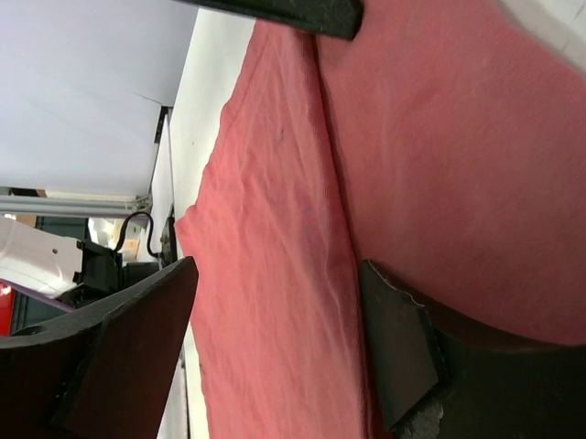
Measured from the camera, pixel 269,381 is 8.9 inches away.
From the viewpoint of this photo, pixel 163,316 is 4.3 inches away.
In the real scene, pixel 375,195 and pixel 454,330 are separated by 3.1 inches, point to point.
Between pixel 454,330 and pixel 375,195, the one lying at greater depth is pixel 375,195.
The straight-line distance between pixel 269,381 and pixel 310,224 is 4.3 inches.
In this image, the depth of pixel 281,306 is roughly 8.5 inches.
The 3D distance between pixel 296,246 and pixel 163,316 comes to 4.1 inches.
